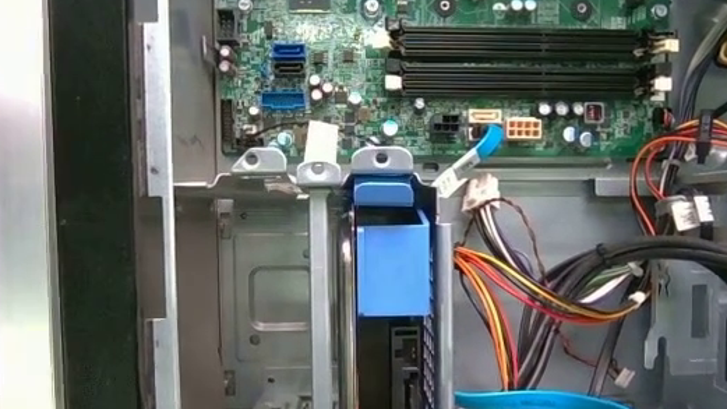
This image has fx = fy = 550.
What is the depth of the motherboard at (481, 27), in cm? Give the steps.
Physical size ≈ 24.8 cm
Edge pixels: (216, 27), (667, 27)
Size in the image = 667 - 216 = 451 px
Distance = focal length × physical size / size in the image = 550 × 24.8 / 451 = 30.2 cm
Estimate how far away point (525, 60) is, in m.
0.30
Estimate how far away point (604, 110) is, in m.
0.31
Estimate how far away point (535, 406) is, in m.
0.21
